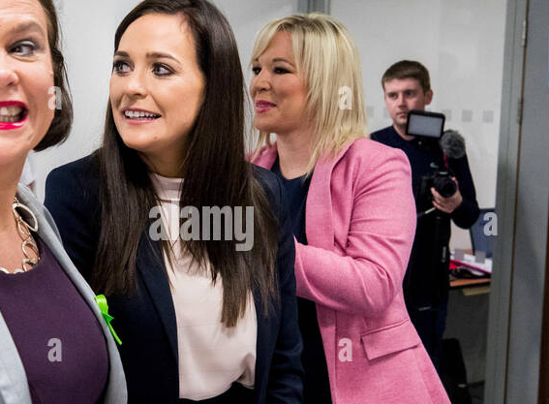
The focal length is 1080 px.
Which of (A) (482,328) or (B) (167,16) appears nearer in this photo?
(B) (167,16)

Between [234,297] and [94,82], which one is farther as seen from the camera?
[94,82]

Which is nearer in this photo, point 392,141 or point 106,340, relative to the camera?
point 106,340

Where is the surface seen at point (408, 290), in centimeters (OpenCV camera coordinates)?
(52, 35, 429)

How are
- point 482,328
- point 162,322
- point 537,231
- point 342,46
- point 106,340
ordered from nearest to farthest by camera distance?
1. point 106,340
2. point 162,322
3. point 342,46
4. point 537,231
5. point 482,328

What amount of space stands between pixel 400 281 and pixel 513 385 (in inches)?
105

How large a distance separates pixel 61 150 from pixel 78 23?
570 mm

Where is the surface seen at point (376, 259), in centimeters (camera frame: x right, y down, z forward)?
(20, 11, 215)

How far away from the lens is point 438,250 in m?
4.34

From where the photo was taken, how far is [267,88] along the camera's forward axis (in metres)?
2.35

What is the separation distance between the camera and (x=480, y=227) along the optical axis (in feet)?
16.4

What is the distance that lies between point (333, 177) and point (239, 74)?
47 centimetres

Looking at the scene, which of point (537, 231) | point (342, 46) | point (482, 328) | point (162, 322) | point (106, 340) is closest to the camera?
point (106, 340)

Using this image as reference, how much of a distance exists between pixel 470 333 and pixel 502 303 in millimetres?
752

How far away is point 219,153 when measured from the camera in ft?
5.96

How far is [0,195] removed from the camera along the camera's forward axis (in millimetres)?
1333

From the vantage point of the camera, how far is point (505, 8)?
15.6ft

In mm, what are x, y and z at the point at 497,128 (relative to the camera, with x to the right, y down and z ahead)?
(961, -315, 4793)

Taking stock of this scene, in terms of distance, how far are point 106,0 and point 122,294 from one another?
346cm

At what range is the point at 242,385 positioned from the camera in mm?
1794

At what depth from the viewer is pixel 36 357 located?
1243 millimetres

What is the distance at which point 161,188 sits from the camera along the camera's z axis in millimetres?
1809

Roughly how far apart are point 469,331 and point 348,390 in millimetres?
3360
